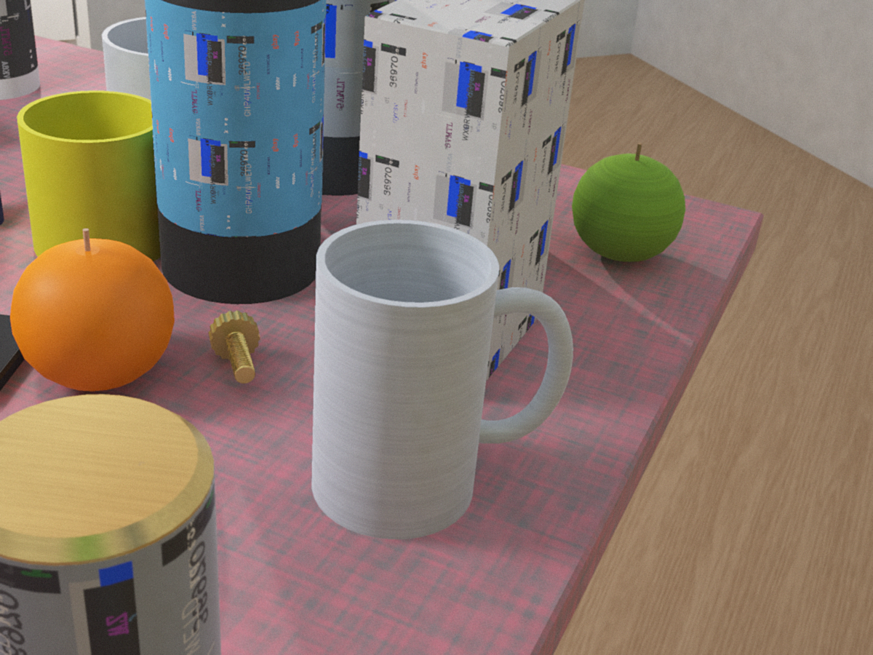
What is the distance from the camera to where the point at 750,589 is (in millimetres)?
1728

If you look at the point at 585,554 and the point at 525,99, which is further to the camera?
the point at 525,99

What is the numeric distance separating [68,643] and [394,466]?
0.17 meters

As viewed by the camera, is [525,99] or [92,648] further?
[525,99]

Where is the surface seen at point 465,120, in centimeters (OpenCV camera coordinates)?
(1.2, -8.6, 46.5)

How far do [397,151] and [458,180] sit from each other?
0.100 ft

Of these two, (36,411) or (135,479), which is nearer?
(135,479)

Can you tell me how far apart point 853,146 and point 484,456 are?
2976 millimetres

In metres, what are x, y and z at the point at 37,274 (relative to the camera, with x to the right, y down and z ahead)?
(-0.173, -0.023, 0.485)

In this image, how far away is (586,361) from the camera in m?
0.57

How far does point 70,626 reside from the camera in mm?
270

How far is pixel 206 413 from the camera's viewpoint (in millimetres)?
509

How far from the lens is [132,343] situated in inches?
19.23

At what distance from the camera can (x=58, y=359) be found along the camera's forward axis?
0.48m

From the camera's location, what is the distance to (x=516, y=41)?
17.66 inches

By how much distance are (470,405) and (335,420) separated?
0.170 feet

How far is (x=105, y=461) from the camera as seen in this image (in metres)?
0.28

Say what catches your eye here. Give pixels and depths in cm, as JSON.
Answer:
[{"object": "box", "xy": [471, 127], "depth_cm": 46.5}]
